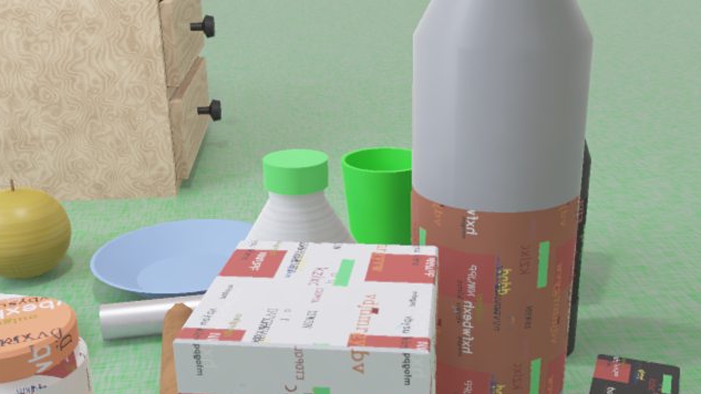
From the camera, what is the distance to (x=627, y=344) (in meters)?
0.577

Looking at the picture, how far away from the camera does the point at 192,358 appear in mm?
225

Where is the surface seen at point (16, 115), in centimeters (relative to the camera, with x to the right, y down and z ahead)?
(-34.4, -8.4, 86.3)

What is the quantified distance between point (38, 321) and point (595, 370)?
353 mm

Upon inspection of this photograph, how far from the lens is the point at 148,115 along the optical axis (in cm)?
87.2

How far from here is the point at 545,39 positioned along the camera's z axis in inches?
14.52

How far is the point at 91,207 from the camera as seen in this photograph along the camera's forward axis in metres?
0.875

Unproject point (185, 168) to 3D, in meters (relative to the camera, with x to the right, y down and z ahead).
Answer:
(-0.181, -0.031, 0.913)

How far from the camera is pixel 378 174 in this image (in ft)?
2.084

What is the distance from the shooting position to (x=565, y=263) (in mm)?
416

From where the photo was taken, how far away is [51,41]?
2.760ft

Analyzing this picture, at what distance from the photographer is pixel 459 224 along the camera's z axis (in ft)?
1.315

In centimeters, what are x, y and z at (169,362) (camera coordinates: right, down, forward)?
(-11.4, 10.5, 52.1)
